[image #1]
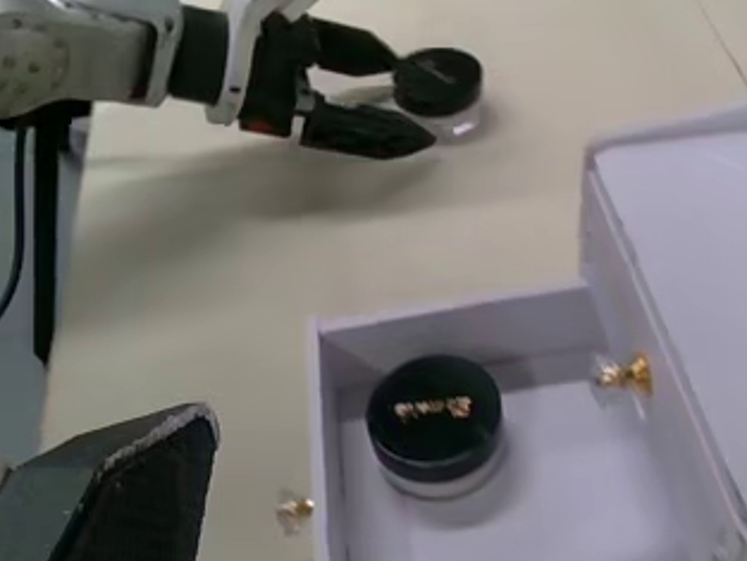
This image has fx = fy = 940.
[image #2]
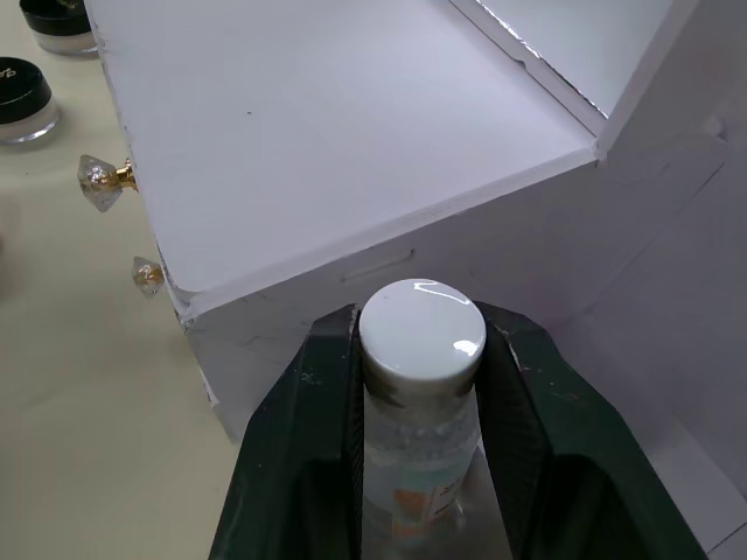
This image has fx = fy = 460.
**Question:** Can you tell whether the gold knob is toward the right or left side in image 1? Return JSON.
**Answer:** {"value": "right"}

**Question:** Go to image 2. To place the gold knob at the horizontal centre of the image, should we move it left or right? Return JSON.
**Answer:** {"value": "right"}

